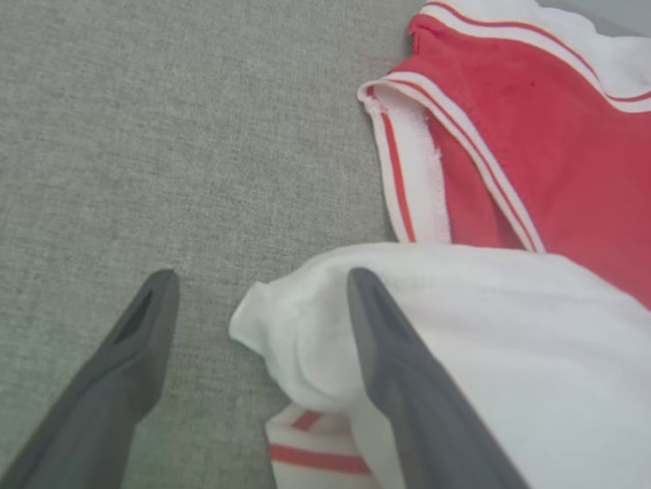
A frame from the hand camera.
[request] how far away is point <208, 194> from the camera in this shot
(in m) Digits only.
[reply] 0.139
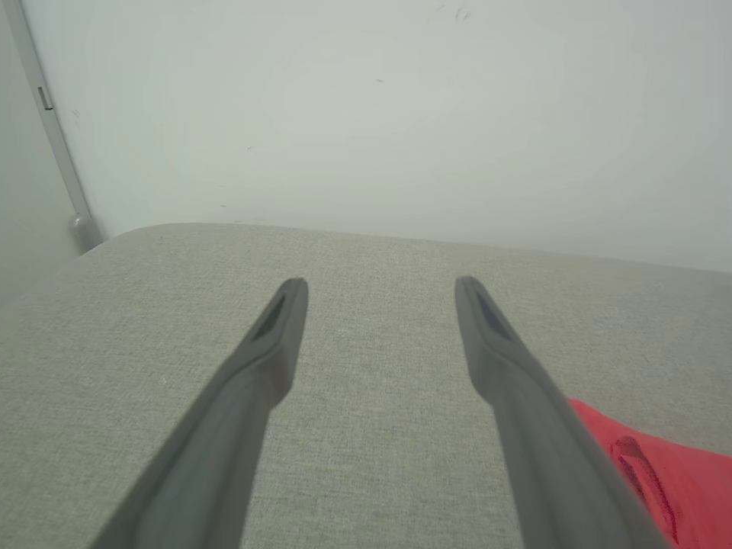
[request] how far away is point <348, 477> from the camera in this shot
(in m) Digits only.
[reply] 0.208
